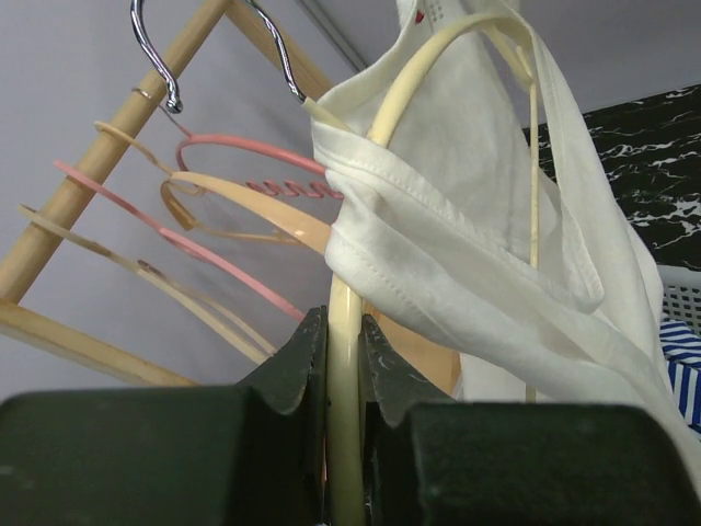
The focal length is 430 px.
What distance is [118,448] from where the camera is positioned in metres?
0.031

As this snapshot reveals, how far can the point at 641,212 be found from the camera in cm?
61.7

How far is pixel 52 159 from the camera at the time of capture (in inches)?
24.02

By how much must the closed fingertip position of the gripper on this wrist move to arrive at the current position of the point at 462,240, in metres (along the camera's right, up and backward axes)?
(0.041, 0.029, -0.002)

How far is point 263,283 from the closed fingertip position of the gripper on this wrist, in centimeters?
70.3

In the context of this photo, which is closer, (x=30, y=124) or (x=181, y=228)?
(x=30, y=124)

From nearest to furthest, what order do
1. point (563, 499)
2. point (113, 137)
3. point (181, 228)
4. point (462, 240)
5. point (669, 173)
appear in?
point (563, 499), point (462, 240), point (113, 137), point (669, 173), point (181, 228)

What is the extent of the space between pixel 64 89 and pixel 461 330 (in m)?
0.723

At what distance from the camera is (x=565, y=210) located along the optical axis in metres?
0.261

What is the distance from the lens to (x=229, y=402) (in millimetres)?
40

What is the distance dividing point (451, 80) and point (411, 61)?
38 mm

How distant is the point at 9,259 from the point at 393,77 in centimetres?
35.7

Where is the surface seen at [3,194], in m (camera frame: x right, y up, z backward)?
(-0.474, 0.099, -0.574)

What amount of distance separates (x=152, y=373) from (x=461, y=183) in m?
0.332

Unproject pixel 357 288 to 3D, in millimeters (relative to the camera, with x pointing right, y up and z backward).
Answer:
(2, -6, -126)

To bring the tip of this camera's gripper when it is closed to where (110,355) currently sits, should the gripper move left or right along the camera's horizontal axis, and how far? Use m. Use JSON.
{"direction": "left", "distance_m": 0.211}

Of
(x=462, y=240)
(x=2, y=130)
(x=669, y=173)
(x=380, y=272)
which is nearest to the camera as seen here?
(x=380, y=272)

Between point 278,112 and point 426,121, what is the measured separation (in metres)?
0.729

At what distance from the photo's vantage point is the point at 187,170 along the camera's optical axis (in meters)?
0.719

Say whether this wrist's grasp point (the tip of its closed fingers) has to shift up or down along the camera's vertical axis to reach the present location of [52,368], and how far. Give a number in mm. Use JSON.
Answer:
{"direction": "down", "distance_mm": 127}

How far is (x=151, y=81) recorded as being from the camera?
471mm

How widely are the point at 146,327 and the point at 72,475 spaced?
73.6 cm

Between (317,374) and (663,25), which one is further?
(663,25)

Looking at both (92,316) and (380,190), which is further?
(92,316)

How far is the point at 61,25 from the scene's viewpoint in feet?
2.033

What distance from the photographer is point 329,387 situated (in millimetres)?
109

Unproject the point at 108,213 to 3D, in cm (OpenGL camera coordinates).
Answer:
(-37.8, 8.4, -65.9)
